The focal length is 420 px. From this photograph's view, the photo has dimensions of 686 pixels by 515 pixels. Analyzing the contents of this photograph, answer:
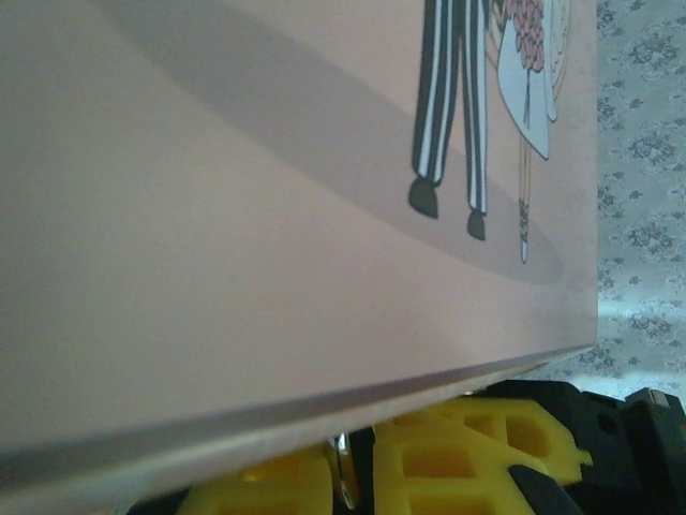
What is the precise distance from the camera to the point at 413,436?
0.232 ft

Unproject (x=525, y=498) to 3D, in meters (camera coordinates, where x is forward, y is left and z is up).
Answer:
(0.054, -0.023, -0.031)

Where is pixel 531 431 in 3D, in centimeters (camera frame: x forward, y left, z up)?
(11.1, -4.8, -4.6)

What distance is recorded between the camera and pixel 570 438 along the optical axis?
4.28 inches

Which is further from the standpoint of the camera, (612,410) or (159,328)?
(612,410)

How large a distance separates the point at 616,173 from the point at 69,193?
0.66 meters

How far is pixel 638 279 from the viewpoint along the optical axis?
56.6 centimetres

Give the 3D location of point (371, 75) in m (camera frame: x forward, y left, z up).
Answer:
(0.068, -0.004, 0.029)

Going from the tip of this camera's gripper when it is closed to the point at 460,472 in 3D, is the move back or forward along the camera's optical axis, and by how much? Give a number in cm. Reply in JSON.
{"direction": "back", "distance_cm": 2.9}

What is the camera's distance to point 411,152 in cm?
7.7

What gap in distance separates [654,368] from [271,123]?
0.70m

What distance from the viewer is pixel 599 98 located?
550 millimetres

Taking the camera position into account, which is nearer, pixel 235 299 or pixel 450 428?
pixel 235 299

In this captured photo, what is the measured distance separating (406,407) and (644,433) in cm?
8.4

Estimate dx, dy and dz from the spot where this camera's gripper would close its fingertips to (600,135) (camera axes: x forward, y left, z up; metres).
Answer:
(0.465, -0.337, 0.199)

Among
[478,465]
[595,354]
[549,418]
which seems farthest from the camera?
[595,354]

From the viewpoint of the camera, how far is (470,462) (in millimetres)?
63

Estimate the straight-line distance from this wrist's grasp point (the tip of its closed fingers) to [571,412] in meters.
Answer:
0.06

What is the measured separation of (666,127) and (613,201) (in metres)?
0.10

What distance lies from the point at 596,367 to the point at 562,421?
598mm

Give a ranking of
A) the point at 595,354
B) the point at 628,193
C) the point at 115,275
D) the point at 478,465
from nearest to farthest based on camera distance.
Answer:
the point at 115,275, the point at 478,465, the point at 628,193, the point at 595,354

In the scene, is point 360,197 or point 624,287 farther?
point 624,287

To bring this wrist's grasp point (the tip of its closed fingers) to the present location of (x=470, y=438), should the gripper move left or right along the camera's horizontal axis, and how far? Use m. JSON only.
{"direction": "right", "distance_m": 0.019}

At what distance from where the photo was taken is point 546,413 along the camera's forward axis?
11.3 cm

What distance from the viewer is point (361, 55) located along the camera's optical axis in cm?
6.5

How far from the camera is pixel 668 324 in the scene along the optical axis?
1.829 ft

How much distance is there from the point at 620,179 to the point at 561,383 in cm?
55.1
